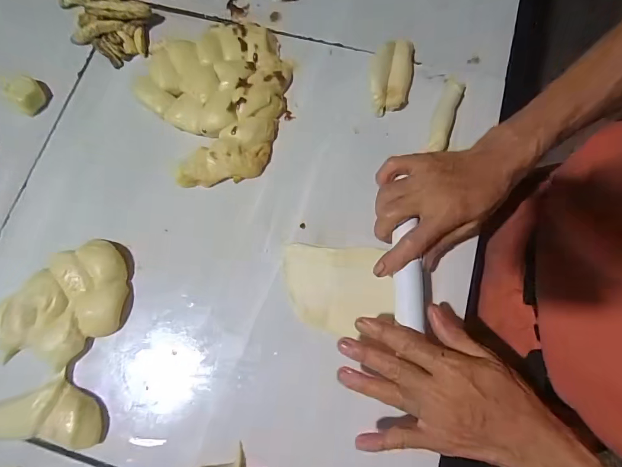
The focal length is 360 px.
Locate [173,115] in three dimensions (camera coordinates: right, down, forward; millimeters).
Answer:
(-156, -133, 406)

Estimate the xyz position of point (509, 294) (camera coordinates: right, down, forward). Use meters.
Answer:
(0.207, 0.063, 0.374)

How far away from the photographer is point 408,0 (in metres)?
0.529

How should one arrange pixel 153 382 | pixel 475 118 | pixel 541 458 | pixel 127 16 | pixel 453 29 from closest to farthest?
pixel 541 458 → pixel 153 382 → pixel 127 16 → pixel 453 29 → pixel 475 118

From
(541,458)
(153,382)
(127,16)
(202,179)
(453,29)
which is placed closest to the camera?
(541,458)

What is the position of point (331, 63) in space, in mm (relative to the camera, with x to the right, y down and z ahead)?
(24, -204, 429)

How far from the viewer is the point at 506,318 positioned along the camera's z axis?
37.9 centimetres

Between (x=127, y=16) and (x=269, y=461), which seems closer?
(x=269, y=461)

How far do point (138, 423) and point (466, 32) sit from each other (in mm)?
677

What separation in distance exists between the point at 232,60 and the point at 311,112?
0.354 feet

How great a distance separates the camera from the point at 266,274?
37.3 cm

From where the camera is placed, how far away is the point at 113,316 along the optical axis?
0.356 meters

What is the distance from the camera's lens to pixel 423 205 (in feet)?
1.044

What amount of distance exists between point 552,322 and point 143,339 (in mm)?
376

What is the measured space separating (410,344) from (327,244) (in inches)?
5.12

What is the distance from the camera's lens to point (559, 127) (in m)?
0.310

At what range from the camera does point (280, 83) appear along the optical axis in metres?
0.410

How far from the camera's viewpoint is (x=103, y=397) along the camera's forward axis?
0.342 metres

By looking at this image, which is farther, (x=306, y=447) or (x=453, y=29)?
(x=453, y=29)

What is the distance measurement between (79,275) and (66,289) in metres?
0.018

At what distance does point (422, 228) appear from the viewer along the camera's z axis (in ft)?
1.031

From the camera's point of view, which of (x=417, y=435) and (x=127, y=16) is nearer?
(x=417, y=435)

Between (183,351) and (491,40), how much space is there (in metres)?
0.628
